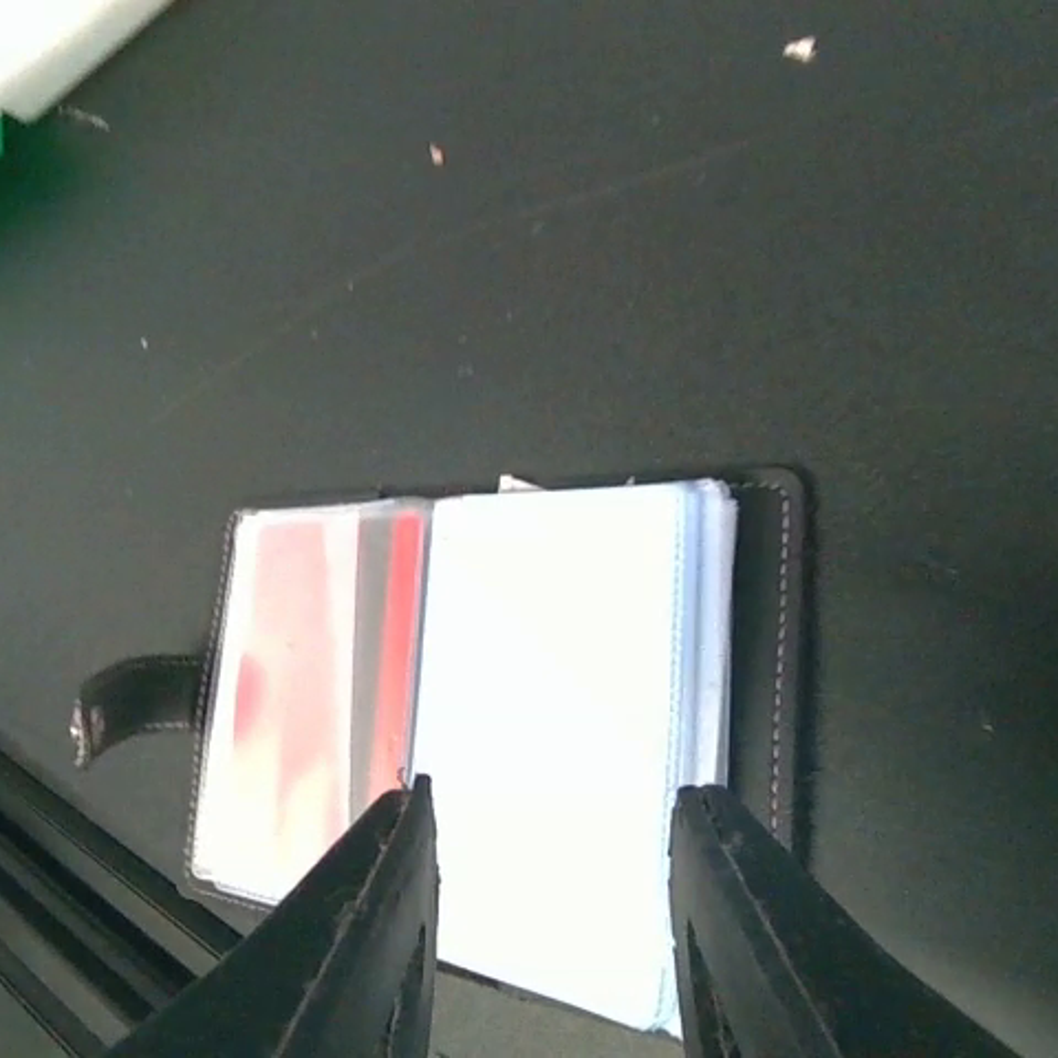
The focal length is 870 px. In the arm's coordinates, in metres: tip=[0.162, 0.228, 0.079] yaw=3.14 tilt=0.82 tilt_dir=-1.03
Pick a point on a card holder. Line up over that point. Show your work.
Card holder: at (157, 693)
Going straight down, the gripper lands at: (748, 790)
Gap right in the picture ≈ -0.149 m
Gap up in the picture ≈ 0.020 m
Picture right, in the arm's axes = (cos(yaw), sin(yaw)) = (cos(3.14), sin(3.14)) = (-1.000, 0.002)
Picture up, in the arm's axes = (-sin(yaw), cos(yaw)) = (-0.002, -1.000)
Move = gap right * picture right + gap up * picture up = -0.149 * (-1.000, 0.002) + 0.020 * (-0.002, -1.000) = (0.149, -0.020) m
New position = tip + move = (0.162, 0.228) + (0.149, -0.020) = (0.311, 0.208) m
Length of the move = sqrt(0.149^2 + (-0.020)^2) = 0.150 m
Lined up already (within 0.02 m)? 0.150 >= 0.02, so no
